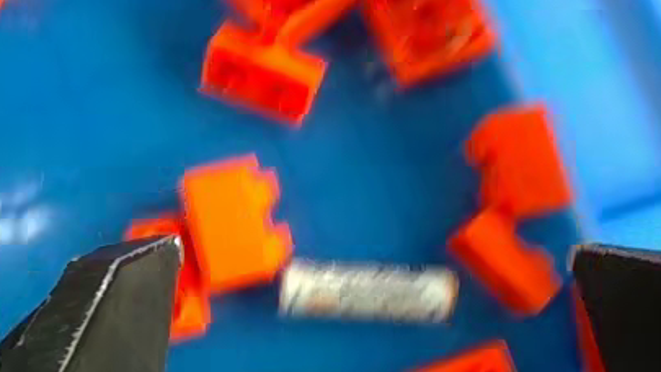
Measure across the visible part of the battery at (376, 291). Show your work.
True size ~ 4.4 cm
Opposite edges: (281, 286), (456, 296)
Size in pixels = sqrt((456 - 281)**2 + (296 - 286)**2) = 175 px
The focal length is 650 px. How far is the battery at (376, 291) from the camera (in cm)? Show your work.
Distance = focal length * true size / size in pixels = 650 * 4.4 / 175 = 16.3 cm
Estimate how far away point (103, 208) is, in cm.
16.5
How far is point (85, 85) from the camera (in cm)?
17.0
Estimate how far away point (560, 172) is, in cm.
17.2
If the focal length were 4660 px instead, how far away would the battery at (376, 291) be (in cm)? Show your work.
Distance = focal length * true size / size in pixels = 4660 * 4.4 / 175 = 117.2 cm
